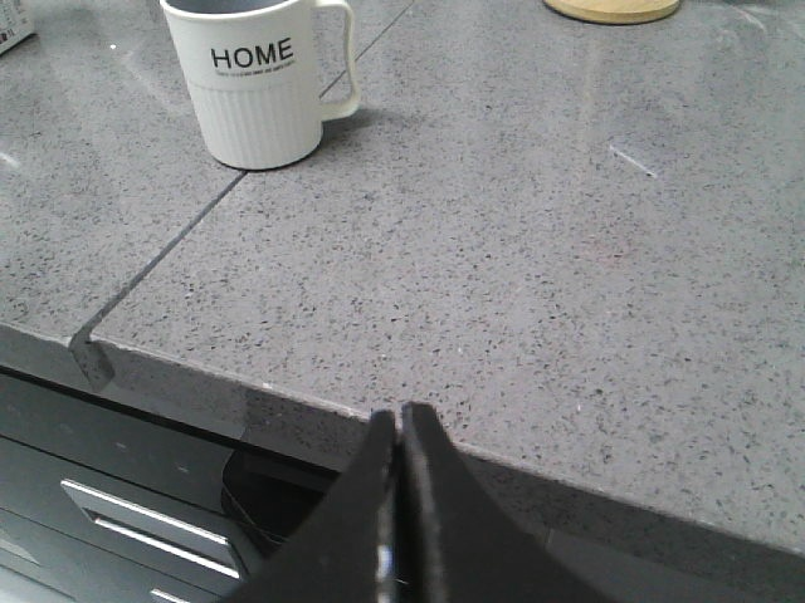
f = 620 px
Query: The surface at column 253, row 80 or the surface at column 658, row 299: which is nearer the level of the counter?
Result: The surface at column 658, row 299
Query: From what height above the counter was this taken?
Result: 0.214 meters
